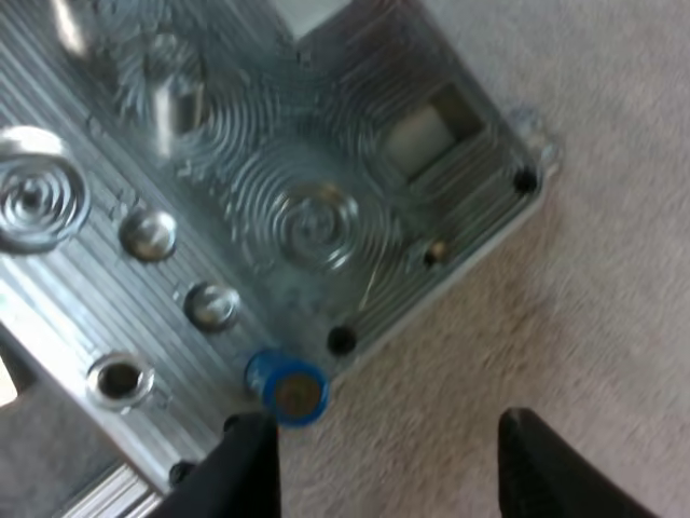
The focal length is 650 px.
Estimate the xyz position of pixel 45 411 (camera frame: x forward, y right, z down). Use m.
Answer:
(0.255, -0.118, 0.055)

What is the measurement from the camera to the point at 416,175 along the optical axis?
0.24 meters

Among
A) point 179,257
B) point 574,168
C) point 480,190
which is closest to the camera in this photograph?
point 179,257

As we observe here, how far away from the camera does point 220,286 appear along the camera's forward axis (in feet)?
0.71

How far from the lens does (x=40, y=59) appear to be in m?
0.21

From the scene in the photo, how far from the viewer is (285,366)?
179mm

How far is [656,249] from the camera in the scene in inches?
13.16

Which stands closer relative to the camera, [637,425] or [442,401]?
[442,401]

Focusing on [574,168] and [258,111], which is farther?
[574,168]

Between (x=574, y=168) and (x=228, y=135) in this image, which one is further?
(x=574, y=168)

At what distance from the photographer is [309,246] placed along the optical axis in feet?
0.74

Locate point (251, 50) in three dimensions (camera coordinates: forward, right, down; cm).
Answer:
(22.4, -3.4, -7.4)

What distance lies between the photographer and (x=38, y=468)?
0.832 feet

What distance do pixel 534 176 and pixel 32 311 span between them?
18.1cm

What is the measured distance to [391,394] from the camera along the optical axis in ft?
0.96

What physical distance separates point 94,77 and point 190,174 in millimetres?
42

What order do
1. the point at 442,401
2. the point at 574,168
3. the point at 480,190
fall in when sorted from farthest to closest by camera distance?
the point at 574,168, the point at 442,401, the point at 480,190

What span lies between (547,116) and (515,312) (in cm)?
9.7

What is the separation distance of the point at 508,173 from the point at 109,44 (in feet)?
0.48

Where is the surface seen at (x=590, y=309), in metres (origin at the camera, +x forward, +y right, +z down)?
(0.322, 0.116, 0.019)

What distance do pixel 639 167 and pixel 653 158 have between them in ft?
0.03

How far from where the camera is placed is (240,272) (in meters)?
0.22

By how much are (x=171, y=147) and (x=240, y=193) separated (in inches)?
1.04
